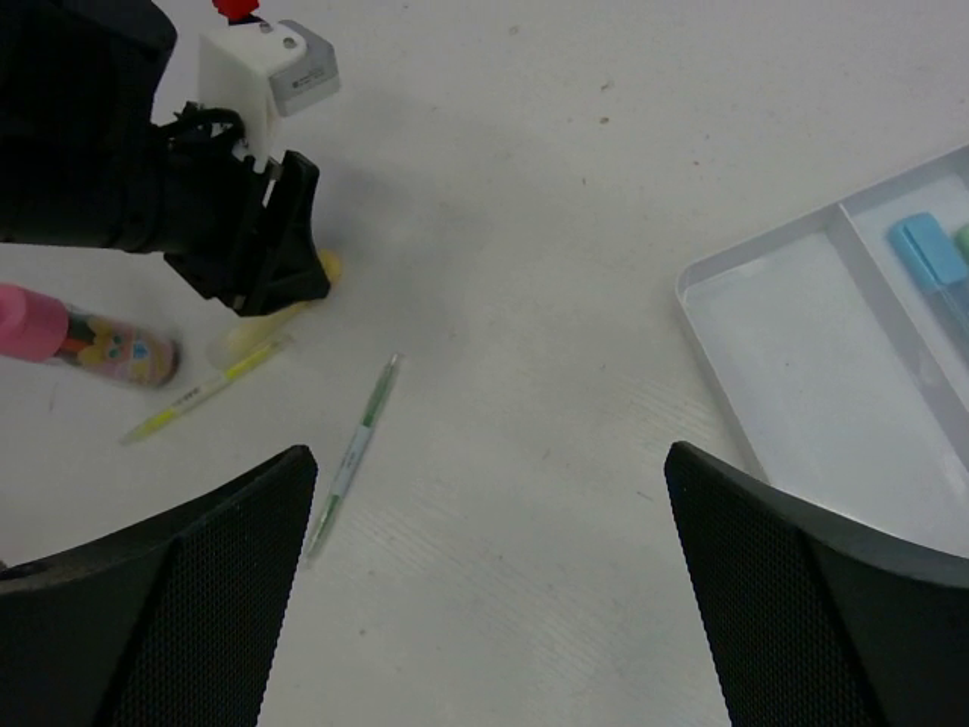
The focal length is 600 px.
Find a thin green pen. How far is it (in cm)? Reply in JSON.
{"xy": [341, 483], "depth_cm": 39.2}
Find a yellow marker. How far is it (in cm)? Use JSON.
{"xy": [206, 390], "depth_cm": 43.4}
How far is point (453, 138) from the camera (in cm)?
43.1
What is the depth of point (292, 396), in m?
0.417
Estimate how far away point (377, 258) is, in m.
0.424
